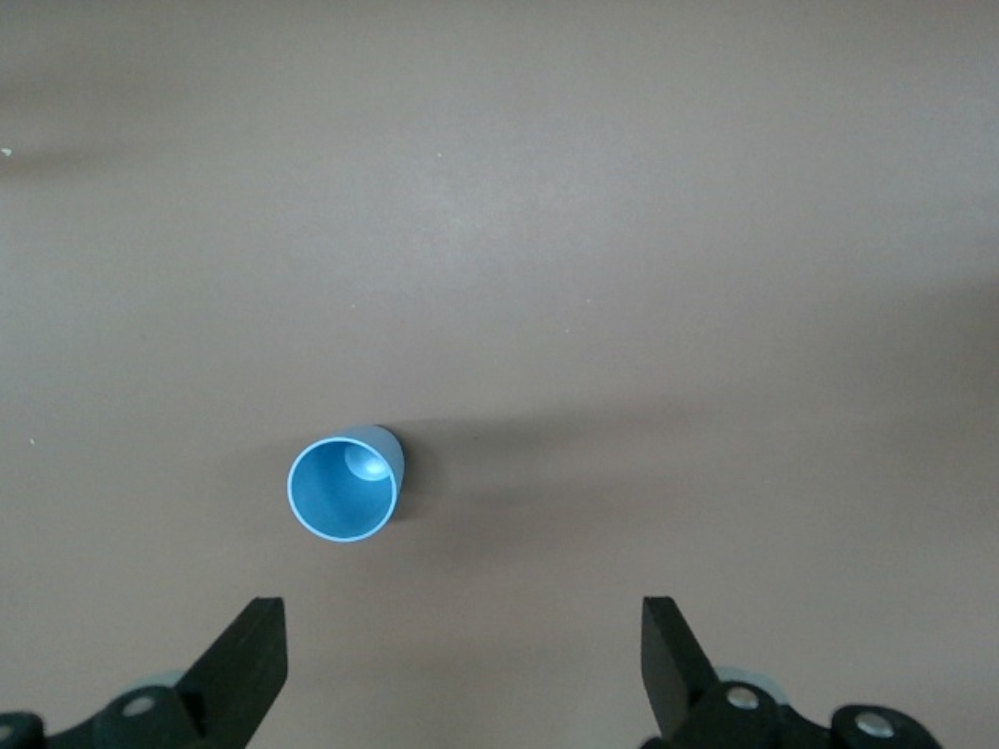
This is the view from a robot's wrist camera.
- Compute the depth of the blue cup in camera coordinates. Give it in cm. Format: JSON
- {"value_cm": 52.4}
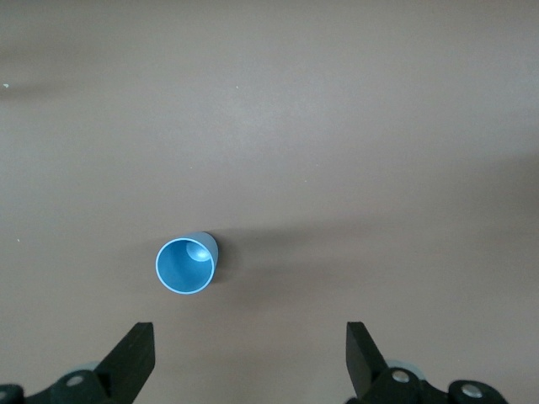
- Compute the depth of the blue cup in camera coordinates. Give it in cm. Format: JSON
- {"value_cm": 52.6}
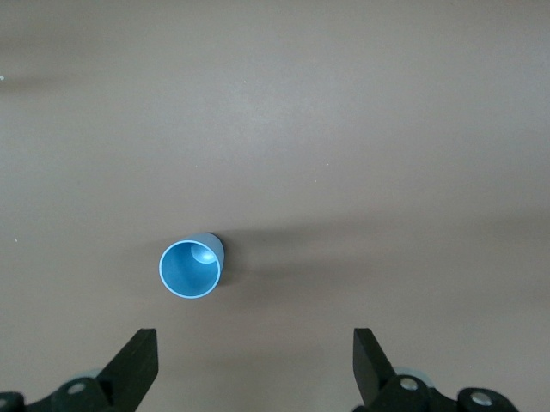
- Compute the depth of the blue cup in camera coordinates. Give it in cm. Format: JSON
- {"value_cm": 51.7}
